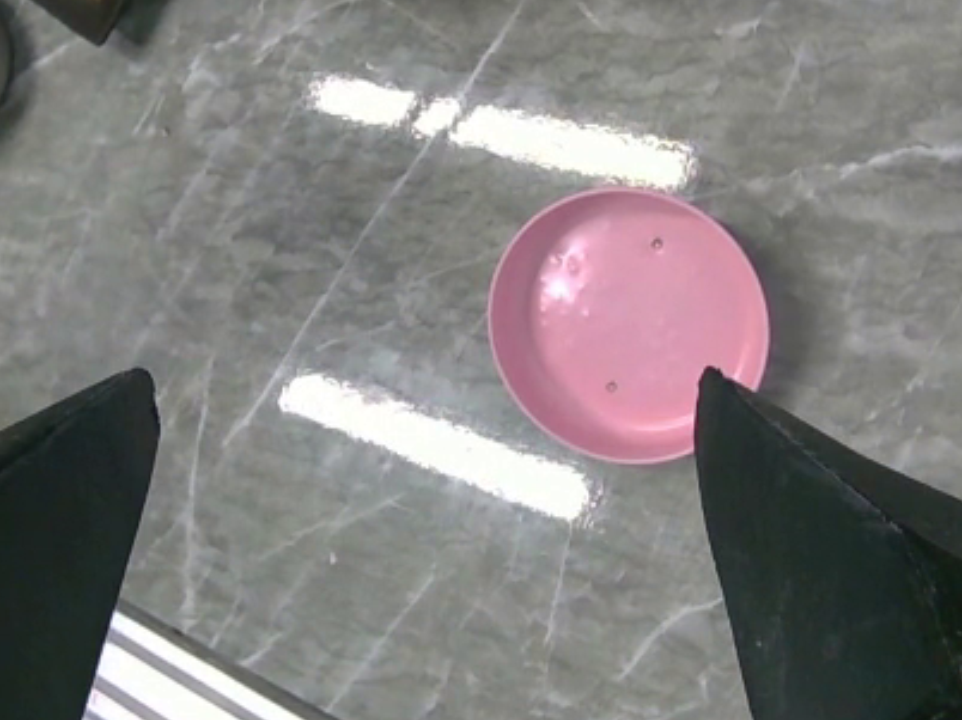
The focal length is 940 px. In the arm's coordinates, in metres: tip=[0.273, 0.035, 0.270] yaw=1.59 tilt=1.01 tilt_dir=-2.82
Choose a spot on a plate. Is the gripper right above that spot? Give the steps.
Plate: pixel (623, 293)
Where the gripper would land: (727, 362)
Error right in the picture ≈ -0.038 m
Error up in the picture ≈ 0.029 m
Picture right, in the arm's axes = (cos(yaw), sin(yaw)) = (cos(1.59), sin(1.59)) = (-0.019, 1.000)
Picture up, in the arm's axes = (-sin(yaw), cos(yaw)) = (-1.000, -0.019)
Move = error right × picture right + error up × picture up = -0.038 × (-0.019, 1.000) + 0.029 × (-1.000, -0.019) = (-0.028, -0.039) m
Goal = tip + move = (0.273, 0.035) + (-0.028, -0.039) = (0.245, -0.004) m
Distance to move = √((-0.028)² + (-0.039)²) = 0.048 m
Lined up (within 0.02 m)? 0.048 ≥ 0.02, so no
